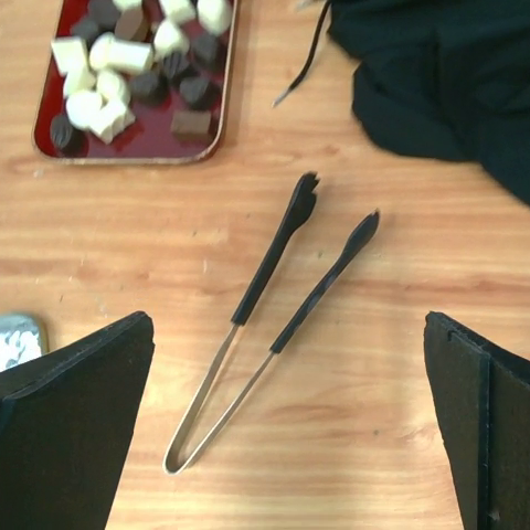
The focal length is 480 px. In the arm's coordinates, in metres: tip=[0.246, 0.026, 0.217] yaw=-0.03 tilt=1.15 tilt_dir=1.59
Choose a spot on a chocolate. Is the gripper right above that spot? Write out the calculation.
Chocolate: at (198, 88)
Spot straight below the gripper: (328, 369)
Gap right in the image ≈ -0.105 m
Gap up in the image ≈ 0.227 m
Image right, in the arm's axes = (cos(yaw), sin(yaw)) = (cos(-0.03), sin(-0.03)) = (1.000, -0.030)
Image up, in the arm's axes = (-sin(yaw), cos(yaw)) = (0.030, 1.000)
Move = gap right × image right + gap up × image up = -0.105 × (1.000, -0.030) + 0.227 × (0.030, 1.000) = (-0.098, 0.230) m
New position = tip + move = (0.246, 0.026) + (-0.098, 0.230) = (0.148, 0.256) m
Length of the move = √((-0.098)² + 0.230²) = 0.250 m
Lined up (within 0.02 m)? 0.250 ≥ 0.02, so no
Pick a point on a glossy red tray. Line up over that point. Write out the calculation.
Glossy red tray: at (146, 144)
Spot straight below the gripper: (328, 369)
Gap right in the image ≈ -0.153 m
Gap up in the image ≈ 0.188 m
Image right, in the arm's axes = (cos(yaw), sin(yaw)) = (cos(-0.03), sin(-0.03)) = (1.000, -0.030)
Image up, in the arm's axes = (-sin(yaw), cos(yaw)) = (0.030, 1.000)
Move = gap right × image right + gap up × image up = -0.153 × (1.000, -0.030) + 0.188 × (0.030, 1.000) = (-0.147, 0.193) m
New position = tip + move = (0.246, 0.026) + (-0.147, 0.193) = (0.099, 0.219) m
Length of the move = √((-0.147)² + 0.193²) = 0.243 m
Already lined up (within 0.02 m)? 0.243 ≥ 0.02, so no
